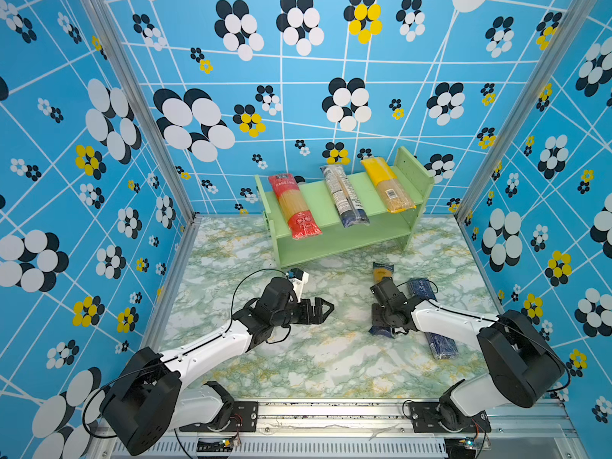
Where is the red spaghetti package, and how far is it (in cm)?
(301, 223), 76.9 cm
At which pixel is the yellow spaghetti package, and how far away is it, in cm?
(397, 200), 84.5 cm
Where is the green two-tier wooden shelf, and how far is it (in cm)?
(389, 231), 99.1 cm
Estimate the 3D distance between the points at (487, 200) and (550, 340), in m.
0.521
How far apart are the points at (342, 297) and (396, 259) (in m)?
0.270
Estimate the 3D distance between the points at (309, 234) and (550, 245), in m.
0.708
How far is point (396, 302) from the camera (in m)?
0.730
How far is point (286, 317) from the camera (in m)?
0.700
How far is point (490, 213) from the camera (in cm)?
106.4
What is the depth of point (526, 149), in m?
0.891
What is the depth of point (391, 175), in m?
0.925
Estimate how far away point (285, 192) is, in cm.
86.4
